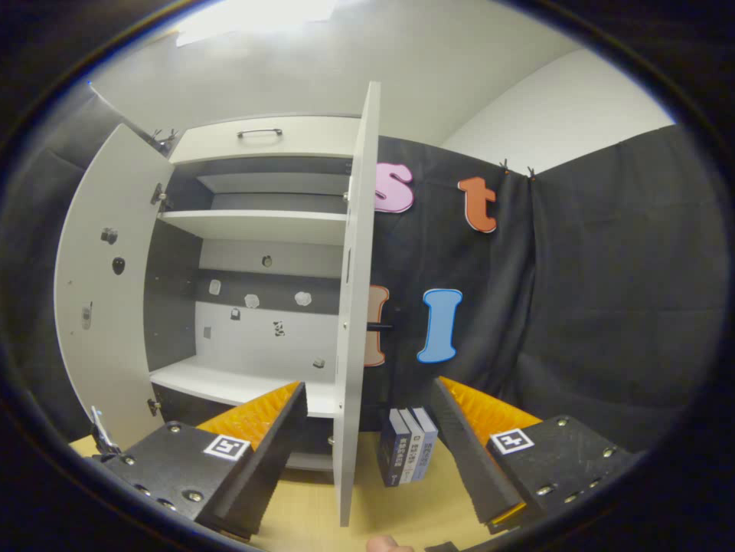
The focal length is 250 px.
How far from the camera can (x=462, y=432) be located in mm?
84

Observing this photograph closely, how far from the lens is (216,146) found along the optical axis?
44.7cm

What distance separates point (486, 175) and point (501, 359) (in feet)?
2.949

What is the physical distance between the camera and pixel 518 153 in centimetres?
104.0

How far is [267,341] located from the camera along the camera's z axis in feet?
2.390

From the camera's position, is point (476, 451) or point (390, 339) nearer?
point (476, 451)

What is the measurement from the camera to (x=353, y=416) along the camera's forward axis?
21.4 cm

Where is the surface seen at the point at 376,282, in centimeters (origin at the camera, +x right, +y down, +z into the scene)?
(3.0, 2.5, 83.5)

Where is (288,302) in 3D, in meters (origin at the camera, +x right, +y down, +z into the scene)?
(-0.255, 0.096, 0.752)

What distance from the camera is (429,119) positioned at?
5.507ft

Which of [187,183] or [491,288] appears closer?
[187,183]

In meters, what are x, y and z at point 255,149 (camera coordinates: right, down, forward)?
(-0.262, -0.339, 0.463)

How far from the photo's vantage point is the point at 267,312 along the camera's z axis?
735 millimetres

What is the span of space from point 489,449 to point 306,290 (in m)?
0.745

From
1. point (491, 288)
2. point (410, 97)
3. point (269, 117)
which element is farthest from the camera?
point (410, 97)

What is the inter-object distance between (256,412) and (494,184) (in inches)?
44.87

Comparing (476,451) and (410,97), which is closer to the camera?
(476,451)

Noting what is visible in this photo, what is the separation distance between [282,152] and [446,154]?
0.744 m

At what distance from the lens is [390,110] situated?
161.9 cm

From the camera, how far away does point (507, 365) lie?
87.7cm

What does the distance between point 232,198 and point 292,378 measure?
28.76 inches

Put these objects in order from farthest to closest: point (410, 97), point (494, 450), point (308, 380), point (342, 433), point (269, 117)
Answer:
point (410, 97)
point (308, 380)
point (269, 117)
point (342, 433)
point (494, 450)

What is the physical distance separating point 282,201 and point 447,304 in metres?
0.710
